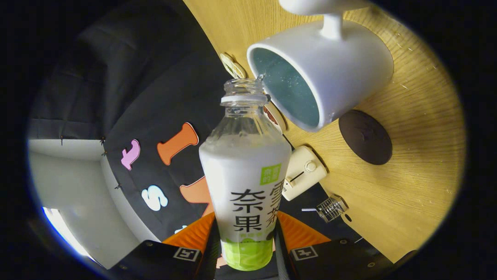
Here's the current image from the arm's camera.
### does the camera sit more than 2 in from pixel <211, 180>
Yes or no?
Yes

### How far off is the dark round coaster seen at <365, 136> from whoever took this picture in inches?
7.6

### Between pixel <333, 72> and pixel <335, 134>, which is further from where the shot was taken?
pixel <335, 134>

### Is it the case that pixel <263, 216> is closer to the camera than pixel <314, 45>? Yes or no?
No

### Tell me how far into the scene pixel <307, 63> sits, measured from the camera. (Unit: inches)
2.7

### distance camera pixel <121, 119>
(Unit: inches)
36.7

